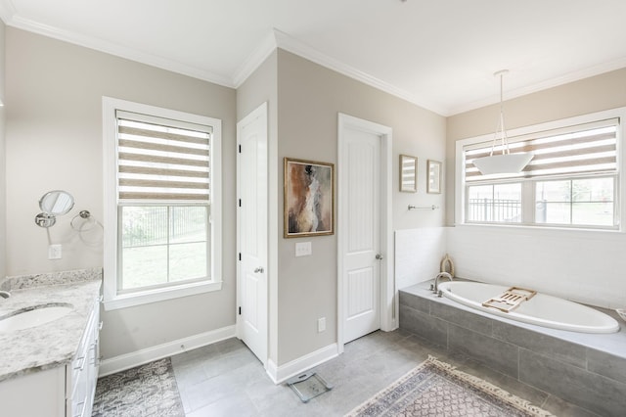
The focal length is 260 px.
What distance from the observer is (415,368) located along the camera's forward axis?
2.33 metres

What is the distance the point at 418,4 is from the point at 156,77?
225 cm

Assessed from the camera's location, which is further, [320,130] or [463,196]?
[463,196]

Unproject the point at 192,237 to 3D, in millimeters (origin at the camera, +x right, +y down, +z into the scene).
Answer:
(-1225, 293, 2672)

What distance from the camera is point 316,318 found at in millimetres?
2367

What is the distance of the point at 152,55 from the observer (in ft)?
7.71

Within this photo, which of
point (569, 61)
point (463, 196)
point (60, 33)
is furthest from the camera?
point (463, 196)

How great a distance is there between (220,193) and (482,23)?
265 centimetres

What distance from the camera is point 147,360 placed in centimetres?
235

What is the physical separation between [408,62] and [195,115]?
2.12 m

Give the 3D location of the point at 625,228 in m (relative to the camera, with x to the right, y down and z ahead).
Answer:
(2.89, 0.19, 2.44)

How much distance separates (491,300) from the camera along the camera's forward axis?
2711 mm

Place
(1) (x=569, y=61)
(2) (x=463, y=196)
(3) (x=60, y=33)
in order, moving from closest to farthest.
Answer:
1. (3) (x=60, y=33)
2. (1) (x=569, y=61)
3. (2) (x=463, y=196)

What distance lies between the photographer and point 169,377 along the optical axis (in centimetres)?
217

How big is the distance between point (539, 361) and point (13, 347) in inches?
128

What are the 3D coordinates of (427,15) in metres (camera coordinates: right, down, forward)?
(0.82, -1.37, 1.87)

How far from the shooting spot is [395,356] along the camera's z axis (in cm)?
251

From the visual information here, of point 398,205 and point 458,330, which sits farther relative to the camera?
point 398,205

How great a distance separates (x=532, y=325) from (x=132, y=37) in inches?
159

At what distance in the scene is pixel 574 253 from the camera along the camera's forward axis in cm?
270

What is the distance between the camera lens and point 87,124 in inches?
84.5

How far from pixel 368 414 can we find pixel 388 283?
1.39 m

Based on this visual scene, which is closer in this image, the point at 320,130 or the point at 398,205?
the point at 320,130
